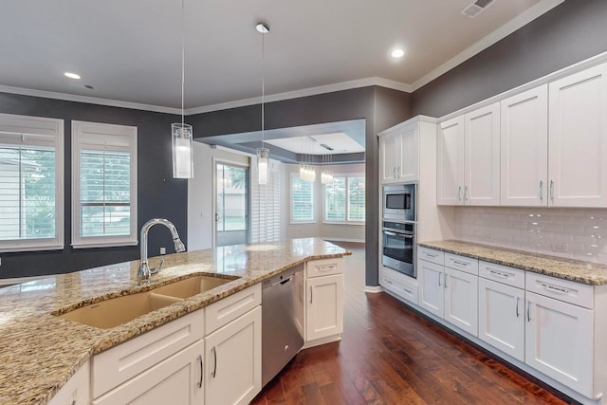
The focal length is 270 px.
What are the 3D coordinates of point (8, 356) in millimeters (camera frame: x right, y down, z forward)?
(-934, 486, 861)

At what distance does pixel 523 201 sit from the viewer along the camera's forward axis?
238 centimetres

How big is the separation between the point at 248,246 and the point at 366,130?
2402 millimetres

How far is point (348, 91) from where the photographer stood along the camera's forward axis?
4070 millimetres

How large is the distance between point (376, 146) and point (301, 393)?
3.17 meters

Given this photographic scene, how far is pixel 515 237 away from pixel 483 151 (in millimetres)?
915

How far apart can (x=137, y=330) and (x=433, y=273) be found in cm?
281

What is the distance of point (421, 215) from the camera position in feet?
10.6

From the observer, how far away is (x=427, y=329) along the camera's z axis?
9.47ft

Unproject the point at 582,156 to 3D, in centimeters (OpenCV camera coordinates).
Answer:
(202, -33, 197)

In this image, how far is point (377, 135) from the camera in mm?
3957

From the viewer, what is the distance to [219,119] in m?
5.04

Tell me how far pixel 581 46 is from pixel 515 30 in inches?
26.7

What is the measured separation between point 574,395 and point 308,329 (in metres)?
1.87

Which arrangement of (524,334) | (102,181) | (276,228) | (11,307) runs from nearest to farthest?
(11,307), (524,334), (102,181), (276,228)

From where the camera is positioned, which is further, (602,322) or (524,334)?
(524,334)

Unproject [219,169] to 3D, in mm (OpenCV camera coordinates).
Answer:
(-1856, -734, 6023)

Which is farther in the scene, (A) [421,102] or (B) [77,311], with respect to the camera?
(A) [421,102]

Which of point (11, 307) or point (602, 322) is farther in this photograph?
point (602, 322)

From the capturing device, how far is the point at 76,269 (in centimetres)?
455

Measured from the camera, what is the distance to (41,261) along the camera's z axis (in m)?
4.36

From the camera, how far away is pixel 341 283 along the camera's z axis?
101 inches

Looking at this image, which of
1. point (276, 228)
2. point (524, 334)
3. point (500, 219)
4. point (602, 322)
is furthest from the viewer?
point (276, 228)
